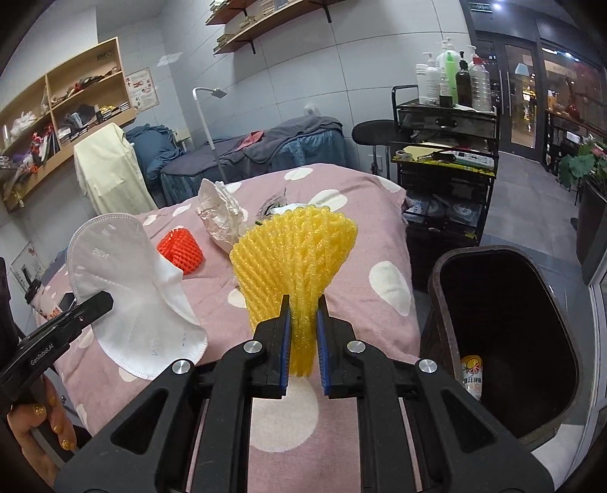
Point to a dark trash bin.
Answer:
[504,322]

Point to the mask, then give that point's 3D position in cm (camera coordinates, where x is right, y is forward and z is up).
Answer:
[132,295], at (-15.2, 16.2, -4.5)

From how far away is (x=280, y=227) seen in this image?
119 mm

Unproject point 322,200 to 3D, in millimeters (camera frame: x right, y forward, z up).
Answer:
(30, 383, 75)

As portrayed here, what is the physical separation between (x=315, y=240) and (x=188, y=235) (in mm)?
318

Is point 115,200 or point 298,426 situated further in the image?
point 115,200

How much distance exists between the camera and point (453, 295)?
0.335 m

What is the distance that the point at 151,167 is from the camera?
1791 mm

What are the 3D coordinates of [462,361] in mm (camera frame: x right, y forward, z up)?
(349, 381, -256)

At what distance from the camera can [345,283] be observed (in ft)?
0.770

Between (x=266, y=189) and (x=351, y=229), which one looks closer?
(x=351, y=229)

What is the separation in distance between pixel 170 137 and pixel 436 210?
2.768 metres

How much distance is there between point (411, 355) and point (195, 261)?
33.5 cm

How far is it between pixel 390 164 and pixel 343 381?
3.885 ft

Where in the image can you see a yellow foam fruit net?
[296, 258]

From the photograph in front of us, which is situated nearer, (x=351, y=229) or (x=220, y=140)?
(x=351, y=229)

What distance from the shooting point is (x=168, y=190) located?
179.0 centimetres

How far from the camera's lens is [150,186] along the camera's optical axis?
1823mm

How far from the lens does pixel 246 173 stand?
936 millimetres

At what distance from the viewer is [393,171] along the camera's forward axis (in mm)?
1095
